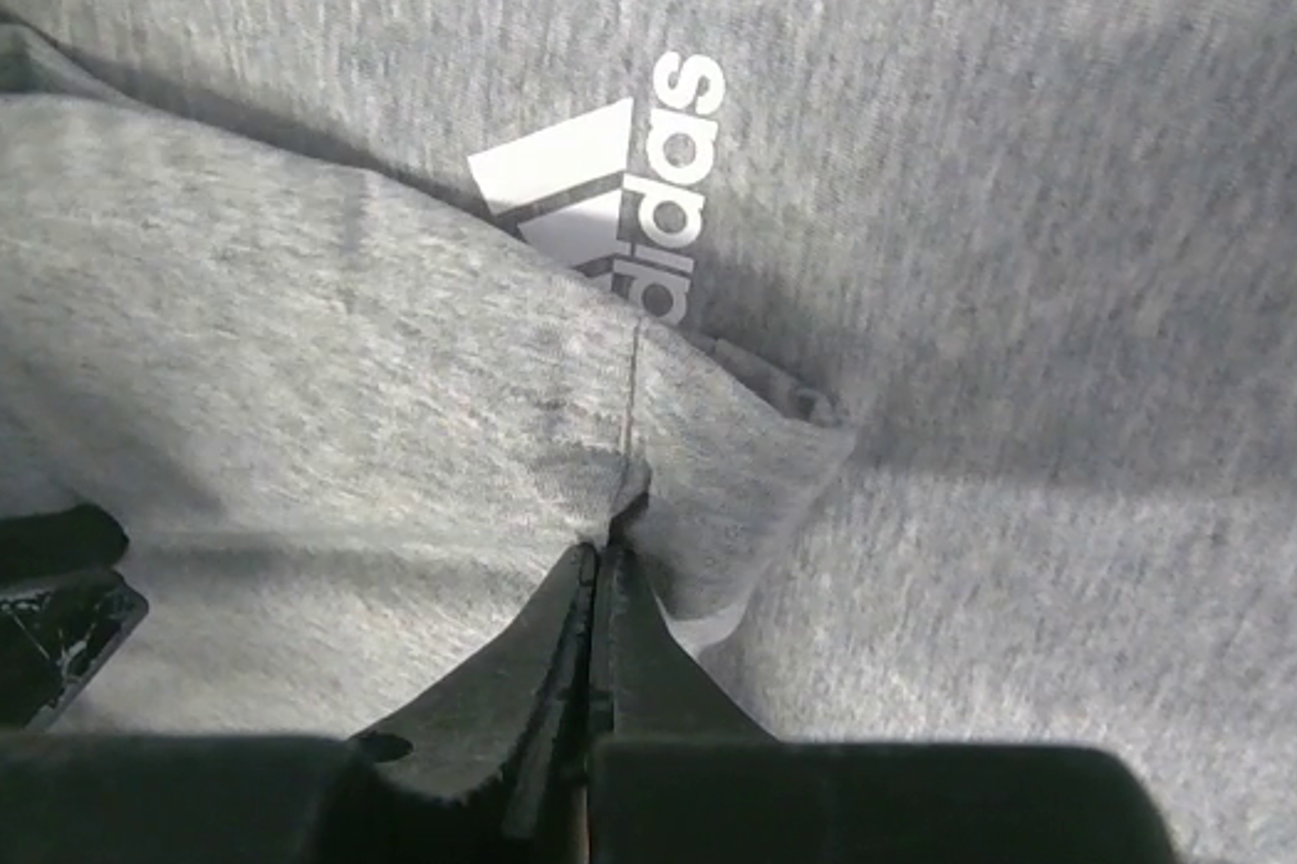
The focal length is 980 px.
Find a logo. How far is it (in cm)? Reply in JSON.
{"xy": [558, 184], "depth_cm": 14.6}
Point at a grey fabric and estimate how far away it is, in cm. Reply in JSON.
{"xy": [1053, 194], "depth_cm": 12.4}
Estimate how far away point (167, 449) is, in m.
0.205
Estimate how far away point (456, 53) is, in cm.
14.1
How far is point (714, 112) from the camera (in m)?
0.132
